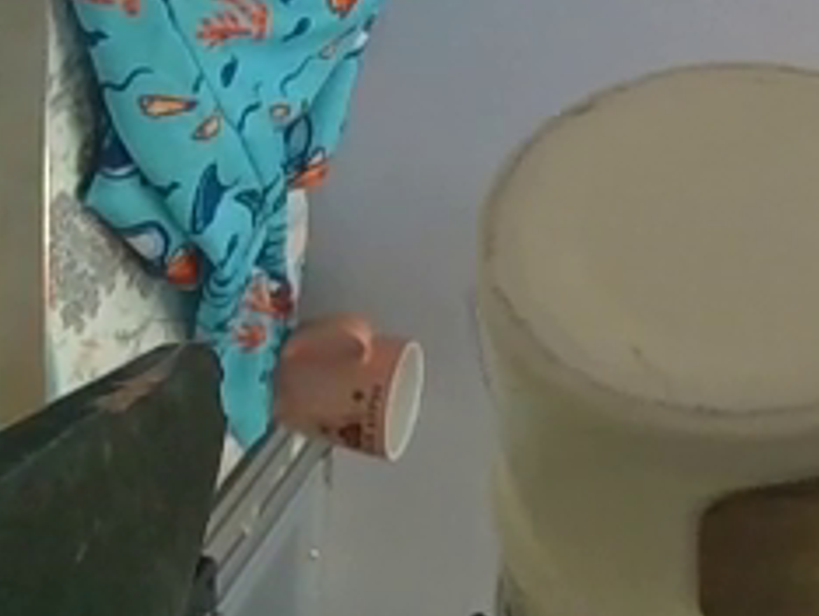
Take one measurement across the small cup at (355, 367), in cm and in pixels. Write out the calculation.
Real size ≈ 7.0 cm
Opposite edges: (331, 439), (370, 323)
Apparent size = √((370 - 331)² + (439 - 323)²) = 122 px
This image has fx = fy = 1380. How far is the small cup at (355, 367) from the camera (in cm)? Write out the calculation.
Depth = focal length · real size / apparent size = 1380 · 7.0 / 122 = 79.2 cm
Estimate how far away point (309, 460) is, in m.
0.93
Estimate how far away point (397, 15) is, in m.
0.82
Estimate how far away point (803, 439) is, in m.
0.14
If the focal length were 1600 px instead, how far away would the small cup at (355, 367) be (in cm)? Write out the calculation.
Depth = focal length · real size / apparent size = 1600 · 7.0 / 122 = 91.8 cm
